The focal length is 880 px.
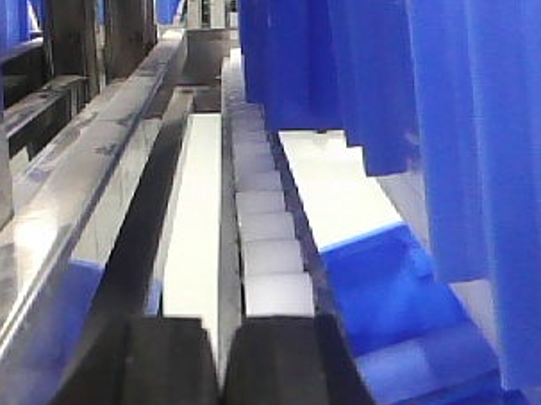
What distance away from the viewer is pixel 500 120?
0.214m

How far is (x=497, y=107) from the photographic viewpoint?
0.213 meters

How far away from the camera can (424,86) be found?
0.267m

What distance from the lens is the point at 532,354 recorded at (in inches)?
8.90

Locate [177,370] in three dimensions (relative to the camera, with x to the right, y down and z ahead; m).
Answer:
(-0.010, 0.018, 0.095)

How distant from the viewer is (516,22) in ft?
0.654

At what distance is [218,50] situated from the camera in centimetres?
98.9

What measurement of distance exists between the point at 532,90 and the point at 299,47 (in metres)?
0.327

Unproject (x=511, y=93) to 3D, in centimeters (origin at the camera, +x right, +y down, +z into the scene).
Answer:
(5.6, -2.5, 20.9)

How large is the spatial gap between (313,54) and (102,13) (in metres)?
0.543

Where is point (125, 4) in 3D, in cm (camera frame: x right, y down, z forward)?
(-17.2, -23.6, 103.3)

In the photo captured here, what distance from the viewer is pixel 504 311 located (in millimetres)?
227

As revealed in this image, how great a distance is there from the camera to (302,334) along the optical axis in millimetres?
103

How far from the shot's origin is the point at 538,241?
0.708ft
